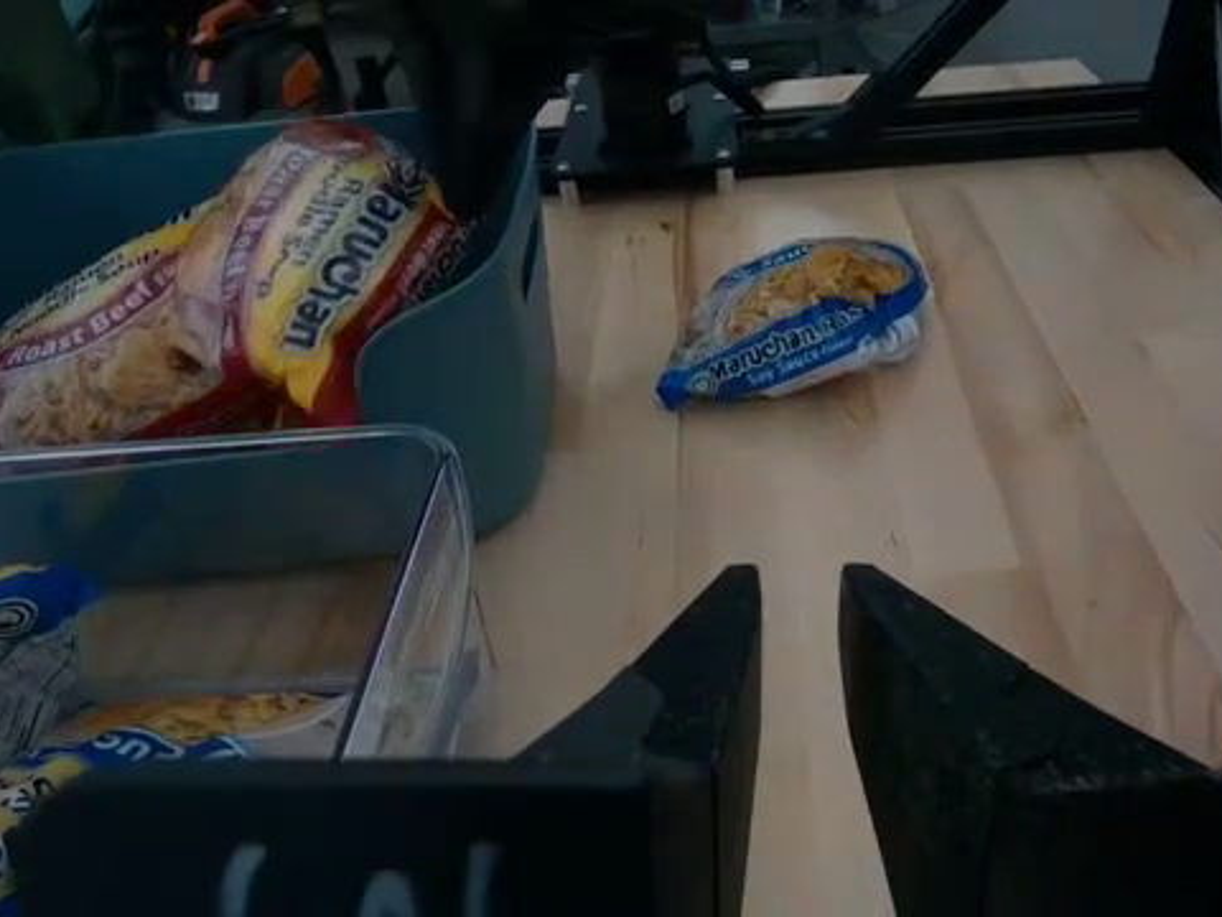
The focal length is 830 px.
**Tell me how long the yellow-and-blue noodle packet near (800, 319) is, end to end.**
0.126 m

